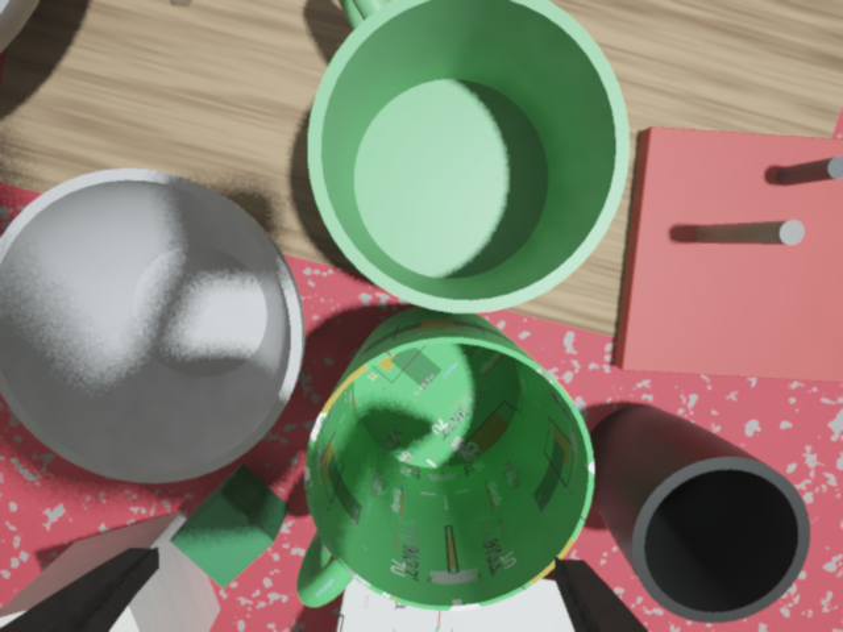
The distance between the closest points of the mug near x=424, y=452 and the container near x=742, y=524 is 3 cm.
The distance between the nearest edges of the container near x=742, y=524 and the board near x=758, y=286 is 2 cm.
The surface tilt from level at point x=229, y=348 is 0 degrees.
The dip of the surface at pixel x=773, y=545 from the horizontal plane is 89 degrees.
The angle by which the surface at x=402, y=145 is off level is 0 degrees.
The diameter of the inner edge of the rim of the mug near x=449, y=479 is 8 cm.
